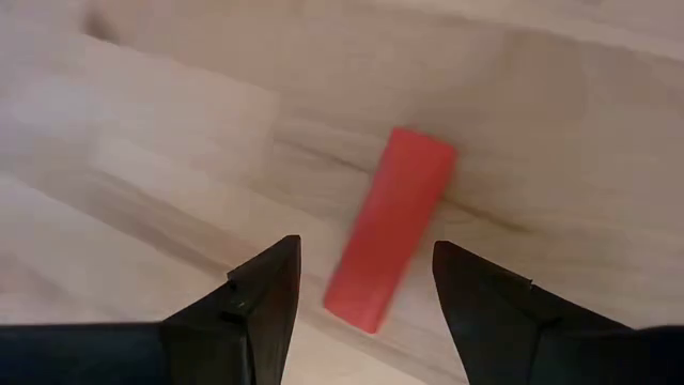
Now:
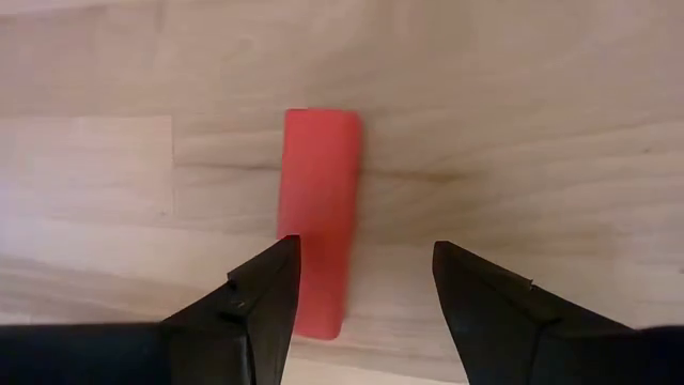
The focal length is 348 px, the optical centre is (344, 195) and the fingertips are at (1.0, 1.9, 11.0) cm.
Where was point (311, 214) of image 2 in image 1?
[387, 223]
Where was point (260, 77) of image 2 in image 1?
[375, 87]
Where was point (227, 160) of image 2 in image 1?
[322, 149]
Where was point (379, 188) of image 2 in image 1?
[452, 217]
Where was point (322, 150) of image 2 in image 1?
[416, 172]
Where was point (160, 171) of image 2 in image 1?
[256, 140]
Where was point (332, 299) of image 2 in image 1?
[380, 301]
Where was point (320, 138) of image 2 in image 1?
[418, 161]
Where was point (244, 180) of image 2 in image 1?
[331, 170]
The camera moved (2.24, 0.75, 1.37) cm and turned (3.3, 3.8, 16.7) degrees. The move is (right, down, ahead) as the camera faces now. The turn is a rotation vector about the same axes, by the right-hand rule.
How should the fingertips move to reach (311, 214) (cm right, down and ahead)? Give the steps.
Match in image 1: (387, 223)
Lens distortion: small
With the camera's turn undone = (387, 223) rotated by (-3.3, -3.8, -16.7) degrees = (373, 233)
Disparity in x = 373 - 311 = 62 px
Pixels from centre = 373 - 344 = 29 px
Depth = (focal length * move right - pixels from centre * move ahead) / disparity = (348 * 2.24 - 29 * 1.37) / 62 = (779.52 - 39.73) / 62 = 739.79 / 62 = 11.9 cm
Right of the camera = (x - centre x) * depth / focal length = (311 - 344) * 11.9 / 348 = -1.1 cm
Down from the camera = (y - centre y) * depth / focal length = (214 - 195) * 11.9 / 348 = 0.6 cm
Offset = (right, down, depth) - fingertips = (-1.1, 0.6, 11.9) - (1.0, 1.9, 11.0) = (-2.1, -1.3, 0.9) cm
Between the fingers? maybe
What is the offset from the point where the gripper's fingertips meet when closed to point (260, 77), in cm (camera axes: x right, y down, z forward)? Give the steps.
Match in image 1: (375, 87)
Lens distortion: small
With the camera's turn undone = (375, 87) rotated by (-3.3, -3.8, -16.7) degrees = (323, 107)
Disparity in x = 323 - 260 = 63 px
Pixels from centre = 323 - 344 = -21 px
Depth = (focal length * move right - pixels from centre * move ahead) / disparity = (348 * 2.24 - (-21) * 1.37) / 63 = (779.52 - (-28.77)) / 63 = 808.29 / 63 = 12.8 cm
Right of the camera = (x - centre x) * depth / focal length = (260 - 344) * 12.8 / 348 = -3.1 cm
Down from the camera = (y - centre y) * depth / focal length = (77 - 195) * 12.8 / 348 = -4.3 cm
Offset = (right, down, depth) - fingertips = (-3.1, -4.3, 12.8) - (1.0, 1.9, 11.0) = (-4.1, -6.2, 1.8) cm
Between the fingers? no
